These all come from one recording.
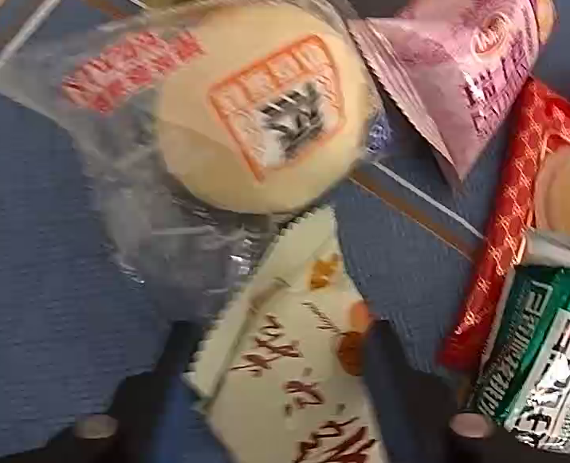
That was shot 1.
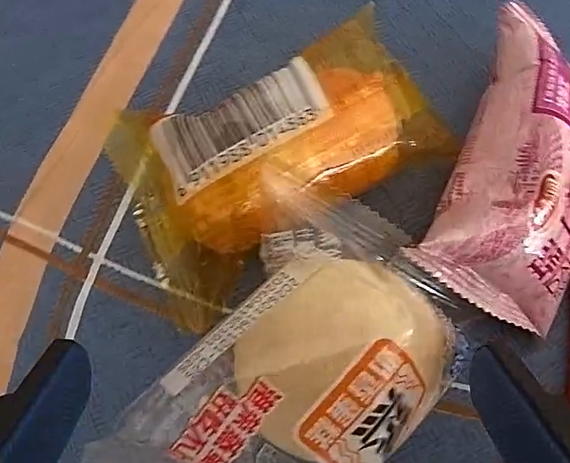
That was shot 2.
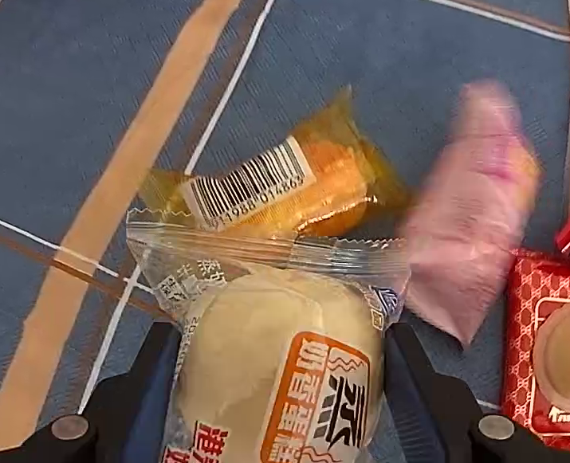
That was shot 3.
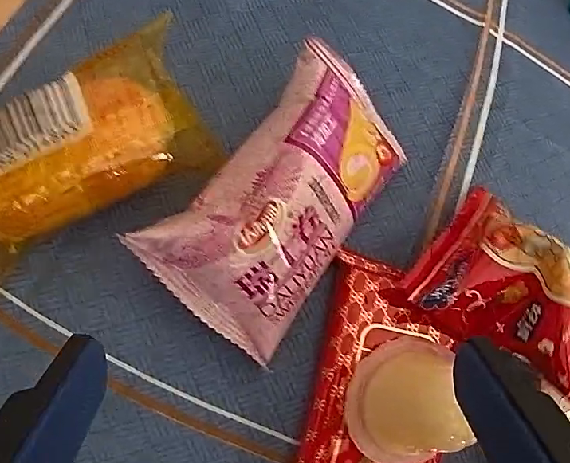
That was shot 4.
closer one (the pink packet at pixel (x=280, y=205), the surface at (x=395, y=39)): the pink packet at pixel (x=280, y=205)
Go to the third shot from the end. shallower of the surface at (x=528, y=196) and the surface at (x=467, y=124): the surface at (x=528, y=196)
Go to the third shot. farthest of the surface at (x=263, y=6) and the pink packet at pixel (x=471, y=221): the surface at (x=263, y=6)
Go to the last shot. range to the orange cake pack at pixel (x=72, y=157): 133 mm
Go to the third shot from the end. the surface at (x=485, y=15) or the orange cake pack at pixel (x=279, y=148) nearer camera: the orange cake pack at pixel (x=279, y=148)
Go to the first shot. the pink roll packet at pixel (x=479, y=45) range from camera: 128 mm
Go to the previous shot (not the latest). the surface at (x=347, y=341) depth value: 102 mm
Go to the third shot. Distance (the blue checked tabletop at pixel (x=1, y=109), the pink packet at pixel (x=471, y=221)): 282 mm
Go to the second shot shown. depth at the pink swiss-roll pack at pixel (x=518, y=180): 125 mm
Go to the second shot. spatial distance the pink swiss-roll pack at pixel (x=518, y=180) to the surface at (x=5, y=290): 183 mm
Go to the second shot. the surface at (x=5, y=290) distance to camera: 169 mm
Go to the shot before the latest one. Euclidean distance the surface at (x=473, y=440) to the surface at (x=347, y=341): 36 mm
